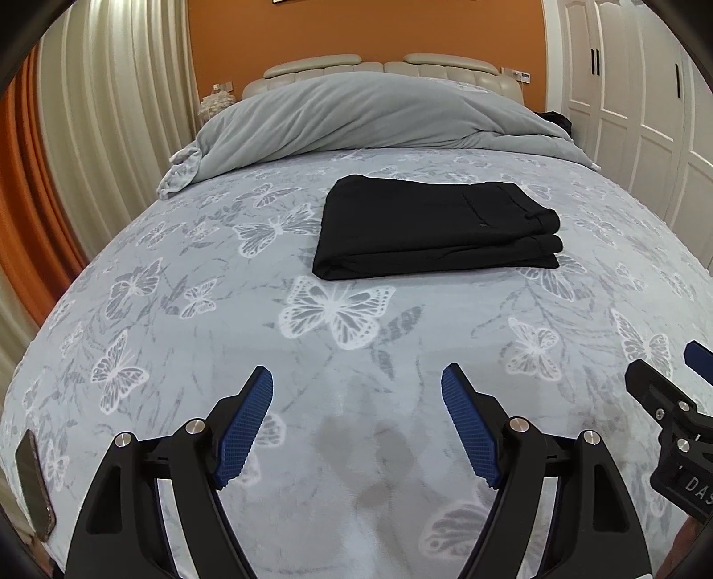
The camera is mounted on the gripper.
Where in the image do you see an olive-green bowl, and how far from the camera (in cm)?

No olive-green bowl in view, so I can't say.

Find the black pants and give the pixel.

[433, 227]

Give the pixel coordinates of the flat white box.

This image doesn't seem to have a flat white box in it.

Compute the depth of the butterfly-print bedspread at [222, 321] in camera coordinates. Give it in cm. A rough figure will do. Answer in a sentence.

Measured from the camera, the butterfly-print bedspread at [222, 321] is 26 cm away.

Locate the beige headboard with one point.

[379, 67]

